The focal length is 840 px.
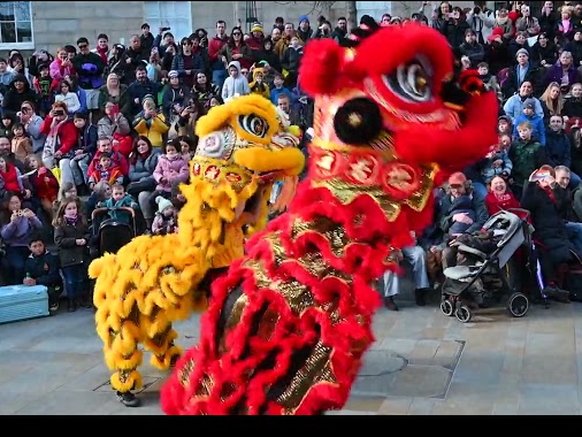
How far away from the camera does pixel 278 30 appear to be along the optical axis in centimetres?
1639

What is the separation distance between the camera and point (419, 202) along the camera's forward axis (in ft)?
11.3

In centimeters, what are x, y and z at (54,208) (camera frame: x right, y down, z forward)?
(-295, -12, 1047)

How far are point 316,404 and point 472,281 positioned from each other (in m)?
5.70

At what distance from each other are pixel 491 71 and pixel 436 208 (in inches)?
216

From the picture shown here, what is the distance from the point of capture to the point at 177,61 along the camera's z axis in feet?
49.6

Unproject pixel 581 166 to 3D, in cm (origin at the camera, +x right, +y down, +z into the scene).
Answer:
(410, -74, 1177)

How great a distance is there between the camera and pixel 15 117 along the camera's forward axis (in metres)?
13.1

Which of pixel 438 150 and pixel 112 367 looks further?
pixel 112 367

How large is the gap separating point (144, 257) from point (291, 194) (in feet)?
4.47

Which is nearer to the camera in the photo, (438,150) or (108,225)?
(438,150)

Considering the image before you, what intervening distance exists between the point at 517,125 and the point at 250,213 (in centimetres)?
678

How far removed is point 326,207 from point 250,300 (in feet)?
1.65

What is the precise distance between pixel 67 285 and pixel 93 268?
3.65m

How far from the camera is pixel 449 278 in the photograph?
9007mm

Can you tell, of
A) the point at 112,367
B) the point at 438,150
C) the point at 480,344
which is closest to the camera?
the point at 438,150

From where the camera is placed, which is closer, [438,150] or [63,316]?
[438,150]

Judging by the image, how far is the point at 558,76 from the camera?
13659 millimetres

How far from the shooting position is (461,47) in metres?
14.6

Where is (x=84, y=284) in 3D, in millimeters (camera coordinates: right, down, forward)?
(-2451, 785, 9962)

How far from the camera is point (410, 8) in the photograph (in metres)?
19.8

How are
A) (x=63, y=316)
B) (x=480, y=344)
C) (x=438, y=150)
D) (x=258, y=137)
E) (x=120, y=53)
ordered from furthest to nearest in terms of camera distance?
(x=120, y=53) → (x=63, y=316) → (x=480, y=344) → (x=258, y=137) → (x=438, y=150)

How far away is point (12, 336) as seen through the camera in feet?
29.0
